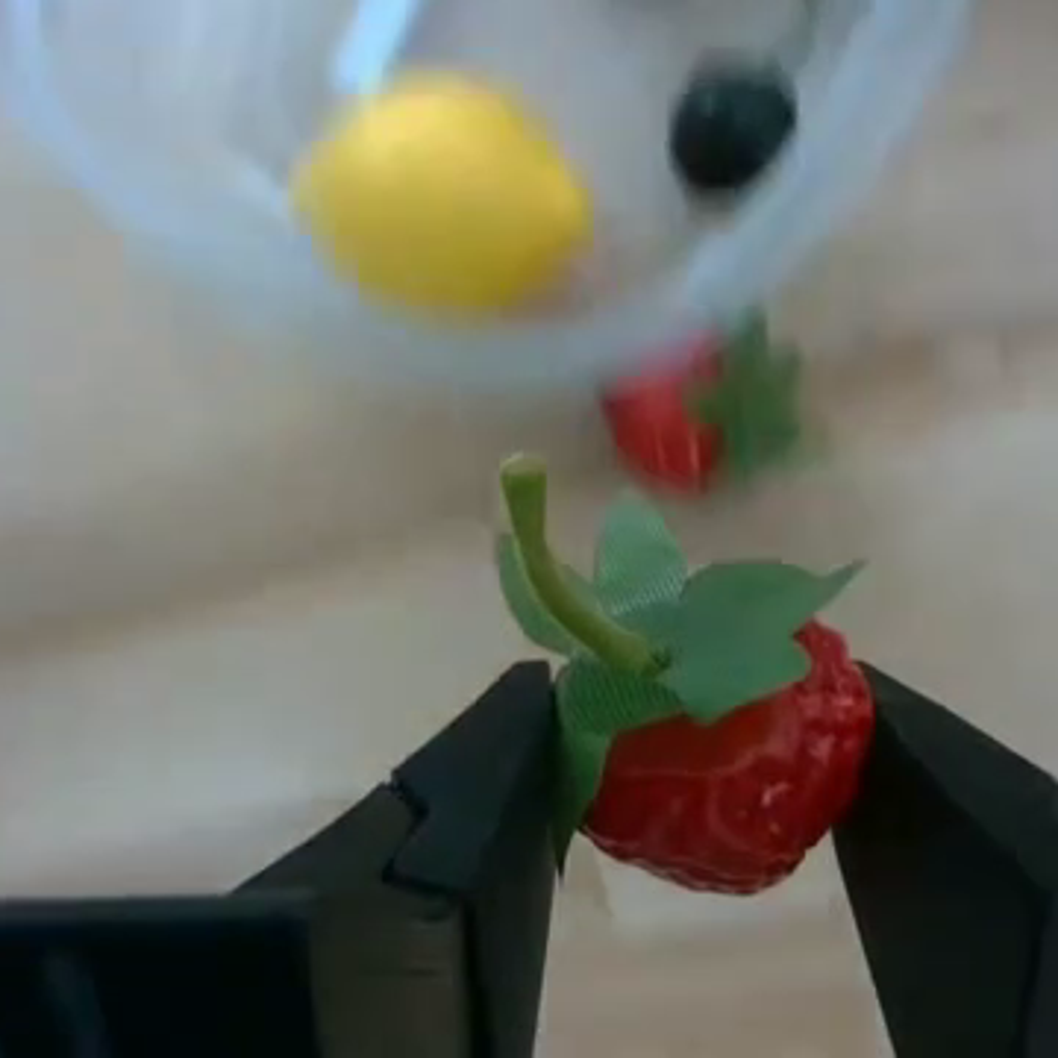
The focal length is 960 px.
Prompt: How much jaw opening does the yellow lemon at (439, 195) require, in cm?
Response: 4.6 cm

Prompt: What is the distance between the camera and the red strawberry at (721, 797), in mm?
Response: 91 mm

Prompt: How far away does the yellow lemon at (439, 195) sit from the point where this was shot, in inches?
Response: 7.0 in

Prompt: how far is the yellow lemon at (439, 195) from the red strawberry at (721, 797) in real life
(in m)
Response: 0.131 m

